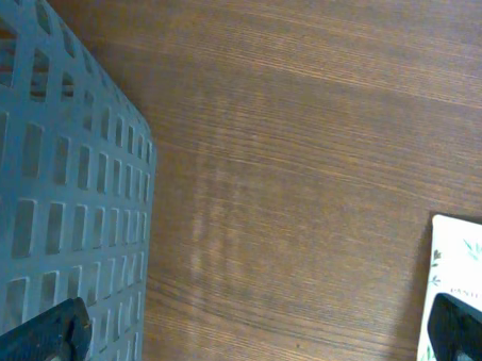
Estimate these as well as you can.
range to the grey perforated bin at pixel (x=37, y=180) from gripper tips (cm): 13.4
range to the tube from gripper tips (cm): 31.4
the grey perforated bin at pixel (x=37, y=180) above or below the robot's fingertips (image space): above
